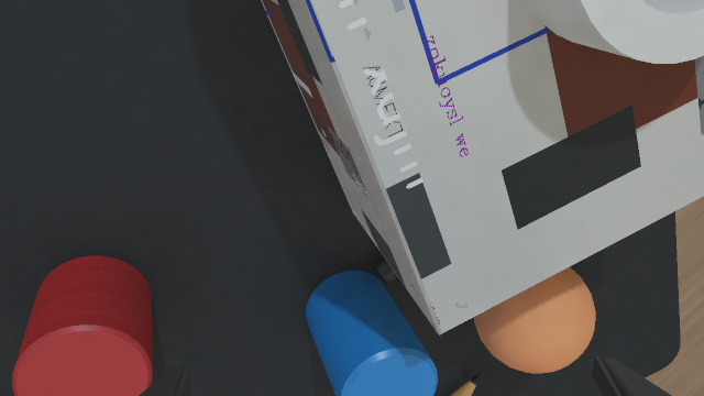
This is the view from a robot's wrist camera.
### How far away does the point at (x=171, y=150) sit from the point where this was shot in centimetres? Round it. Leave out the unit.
18

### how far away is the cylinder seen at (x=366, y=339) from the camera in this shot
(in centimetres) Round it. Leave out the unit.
18

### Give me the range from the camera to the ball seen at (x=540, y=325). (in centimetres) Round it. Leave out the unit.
20

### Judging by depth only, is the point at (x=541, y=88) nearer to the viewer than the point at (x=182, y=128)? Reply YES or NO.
YES

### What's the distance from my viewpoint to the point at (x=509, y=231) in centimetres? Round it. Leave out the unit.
14

